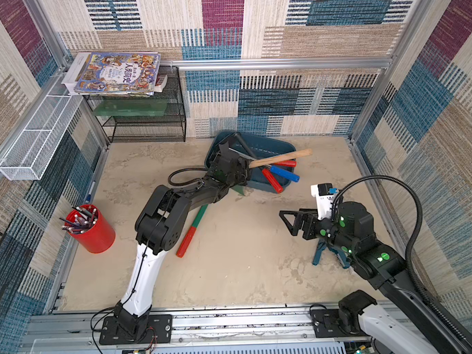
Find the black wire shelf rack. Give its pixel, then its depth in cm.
(159, 117), 117.3 cm
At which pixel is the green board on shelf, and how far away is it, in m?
(144, 108), 1.024 m
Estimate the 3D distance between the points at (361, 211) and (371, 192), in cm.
58.6
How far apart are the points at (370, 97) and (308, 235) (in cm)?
75.2
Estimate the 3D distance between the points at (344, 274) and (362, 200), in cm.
33.7
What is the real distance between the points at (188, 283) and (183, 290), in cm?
2.6
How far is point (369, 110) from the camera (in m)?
1.136
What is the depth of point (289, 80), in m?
1.054
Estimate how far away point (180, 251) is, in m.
0.875
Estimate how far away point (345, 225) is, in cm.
57.4
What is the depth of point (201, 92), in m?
1.084
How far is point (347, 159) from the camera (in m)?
1.156
